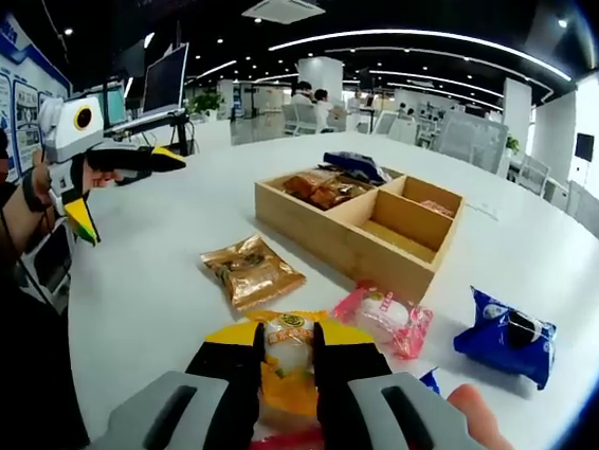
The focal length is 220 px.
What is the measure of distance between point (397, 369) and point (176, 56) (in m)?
0.924

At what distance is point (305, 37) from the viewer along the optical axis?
3.430 metres

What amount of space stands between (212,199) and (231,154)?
1.012ft

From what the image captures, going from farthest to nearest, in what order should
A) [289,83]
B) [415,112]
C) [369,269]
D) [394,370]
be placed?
[289,83] > [415,112] > [369,269] > [394,370]

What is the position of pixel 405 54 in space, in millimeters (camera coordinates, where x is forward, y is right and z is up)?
(3488, 2457, 3793)

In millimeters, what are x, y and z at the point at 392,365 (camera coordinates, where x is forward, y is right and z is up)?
(114, 61, -91)

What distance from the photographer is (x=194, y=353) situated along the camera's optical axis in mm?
117

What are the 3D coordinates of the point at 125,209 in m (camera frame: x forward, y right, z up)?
(0.285, -0.286, 0.025)

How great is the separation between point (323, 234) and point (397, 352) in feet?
0.376

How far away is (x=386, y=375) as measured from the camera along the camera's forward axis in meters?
0.059

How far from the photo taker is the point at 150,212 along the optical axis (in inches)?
10.94

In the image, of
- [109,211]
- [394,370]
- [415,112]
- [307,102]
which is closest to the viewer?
[394,370]

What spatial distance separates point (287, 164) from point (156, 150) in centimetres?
30.5

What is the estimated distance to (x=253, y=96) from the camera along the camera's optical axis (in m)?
4.705

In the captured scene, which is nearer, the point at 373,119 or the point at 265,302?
the point at 265,302

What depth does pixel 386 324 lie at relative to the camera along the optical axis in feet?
0.404

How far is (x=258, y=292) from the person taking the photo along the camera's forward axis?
6.18 inches

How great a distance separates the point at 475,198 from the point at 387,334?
1.440 ft

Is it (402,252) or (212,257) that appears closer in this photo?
(402,252)

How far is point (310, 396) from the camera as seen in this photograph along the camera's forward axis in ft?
0.251

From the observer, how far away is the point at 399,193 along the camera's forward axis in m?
0.307

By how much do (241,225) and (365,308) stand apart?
0.568ft

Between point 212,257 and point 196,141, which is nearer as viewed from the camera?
point 212,257
